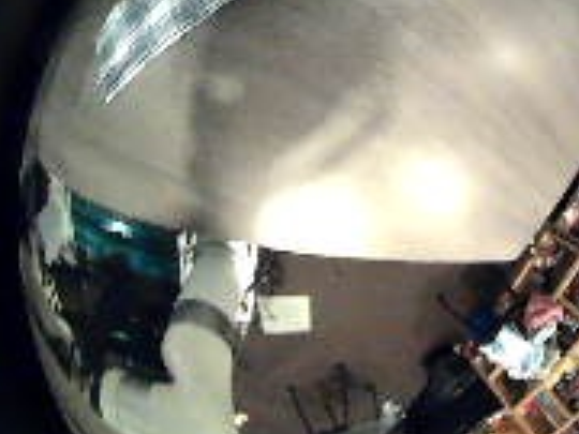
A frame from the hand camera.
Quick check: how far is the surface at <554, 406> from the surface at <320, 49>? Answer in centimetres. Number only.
258.7
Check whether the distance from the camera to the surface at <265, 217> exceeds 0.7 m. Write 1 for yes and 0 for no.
0
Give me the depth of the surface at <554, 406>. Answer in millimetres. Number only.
784
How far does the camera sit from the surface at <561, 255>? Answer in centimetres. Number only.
101.0
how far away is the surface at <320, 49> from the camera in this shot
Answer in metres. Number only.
0.246
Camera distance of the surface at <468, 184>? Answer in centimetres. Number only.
29.1
